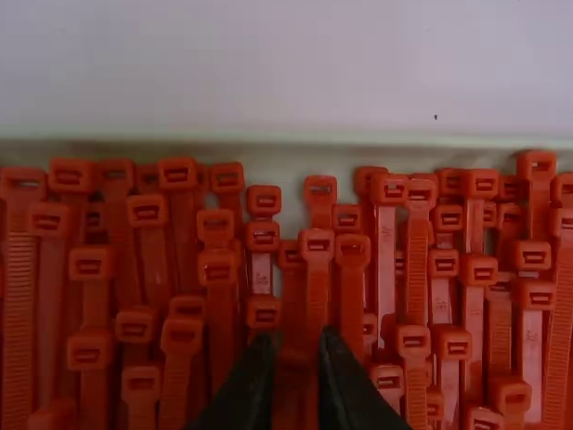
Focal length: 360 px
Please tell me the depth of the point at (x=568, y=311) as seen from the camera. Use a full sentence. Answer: The camera sees the point at (x=568, y=311) at a depth of 101mm.
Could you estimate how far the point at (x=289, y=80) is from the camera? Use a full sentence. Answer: From where the picture was taken, the point at (x=289, y=80) is about 112mm away.
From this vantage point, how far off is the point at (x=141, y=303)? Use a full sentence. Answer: The point at (x=141, y=303) appears at a camera distance of 92mm.
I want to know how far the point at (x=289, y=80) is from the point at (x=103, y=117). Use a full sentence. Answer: In the real scene, the point at (x=289, y=80) and the point at (x=103, y=117) are separated by 55mm, point to point.
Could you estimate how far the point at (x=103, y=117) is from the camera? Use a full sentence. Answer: The point at (x=103, y=117) lies at roughly 103mm from the camera.
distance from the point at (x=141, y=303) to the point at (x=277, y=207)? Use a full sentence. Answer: Going straight from the point at (x=141, y=303) to the point at (x=277, y=207) covers 43mm.
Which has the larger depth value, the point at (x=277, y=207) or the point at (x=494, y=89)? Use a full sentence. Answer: Between the point at (x=277, y=207) and the point at (x=494, y=89), the one lying at greater depth is the point at (x=494, y=89).
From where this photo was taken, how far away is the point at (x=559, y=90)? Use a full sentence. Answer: In camera coordinates, the point at (x=559, y=90) has a depth of 125mm.
